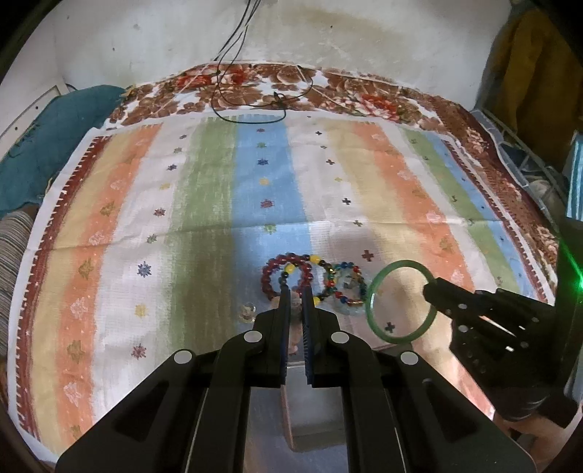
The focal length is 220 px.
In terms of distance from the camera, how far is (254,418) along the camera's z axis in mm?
190

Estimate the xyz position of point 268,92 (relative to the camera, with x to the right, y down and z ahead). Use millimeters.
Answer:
(-89, -492, 625)

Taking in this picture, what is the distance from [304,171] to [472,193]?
20.75 inches

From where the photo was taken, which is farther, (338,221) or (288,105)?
(288,105)

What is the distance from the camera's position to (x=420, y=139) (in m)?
0.619

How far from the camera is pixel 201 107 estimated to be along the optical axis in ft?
1.794

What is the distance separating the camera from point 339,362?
0.233ft

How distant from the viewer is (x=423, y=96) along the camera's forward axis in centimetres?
75.9

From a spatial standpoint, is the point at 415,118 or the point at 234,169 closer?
the point at 234,169

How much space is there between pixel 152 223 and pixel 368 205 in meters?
0.384

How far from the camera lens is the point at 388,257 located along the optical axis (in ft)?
1.107

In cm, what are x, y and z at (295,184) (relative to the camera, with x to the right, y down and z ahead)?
(0.1, -10.3, 40.5)

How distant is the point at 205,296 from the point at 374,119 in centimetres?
70.2

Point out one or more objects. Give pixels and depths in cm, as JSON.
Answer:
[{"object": "striped cloth", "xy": [204, 189], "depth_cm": 37.3}]

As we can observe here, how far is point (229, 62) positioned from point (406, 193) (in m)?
0.792

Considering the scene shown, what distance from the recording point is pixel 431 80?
2.385ft

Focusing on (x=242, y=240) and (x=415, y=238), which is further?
(x=415, y=238)

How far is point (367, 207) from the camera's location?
393 millimetres
